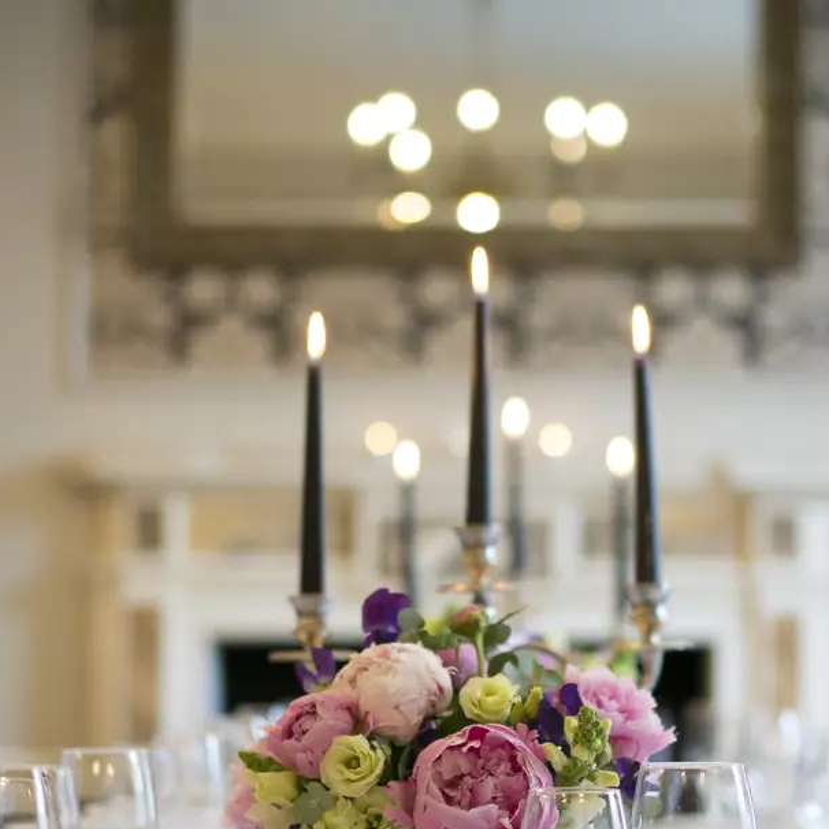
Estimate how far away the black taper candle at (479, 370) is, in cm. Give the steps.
Edges: (477, 247), (477, 528)
Physical span ~ 24.5 cm
Span in the image = 528 - 247 = 281 px
Focal length ~ 2020 px
Depth = focal length * physical span / span in the image = 2020 * 24.5 / 281 = 176.1 cm
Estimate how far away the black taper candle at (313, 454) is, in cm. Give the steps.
Edges: (313, 311), (312, 594)
Physical span ~ 25.9 cm
Span in the image = sqrt((313 - 312)**2 + (594 - 311)**2) = 283 px
Depth = focal length * physical span / span in the image = 2020 * 25.9 / 283 = 184.9 cm
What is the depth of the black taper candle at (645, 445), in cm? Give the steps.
Edges: (642, 304), (647, 588)
Physical span ~ 26.2 cm
Span in the image = sqrt((647 - 642)**2 + (588 - 304)**2) = 284 px
Depth = focal length * physical span / span in the image = 2020 * 26.2 / 284 = 186.4 cm
